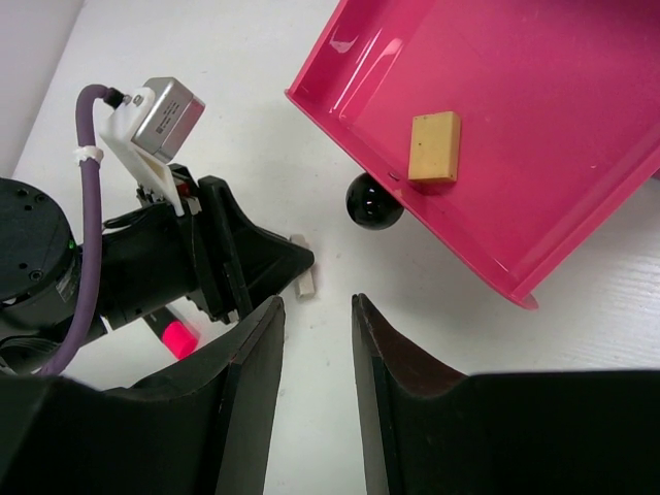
If I'm looking through this camera, how far away is the spot at (488, 267)? No need to be exact. Write numbers in words. Eighteen centimetres
Using depth, how far is the spot at (414, 108) from the spot at (488, 267)? No need to be exact. Write numbers in words. Ten centimetres
Is the spot at (414, 108) nearer to the camera than the spot at (378, 292), or the other way round? The spot at (414, 108)
I need the actual distance from the spot at (452, 315) to the spot at (517, 475), not the on-screen one. No need to be exact. Write numbers in words. Twenty-seven centimetres
How far is the spot at (299, 273) away from the spot at (378, 292)? No need to be exact. Write numbers in words. Seven centimetres
Say whether the spot at (299, 273) sits closer to the lens than the spot at (517, 475) does. Yes or no? No
Please report the distance between the lens and the spot at (355, 462). No need to be exact. Write numbers in words. Twenty-nine centimetres
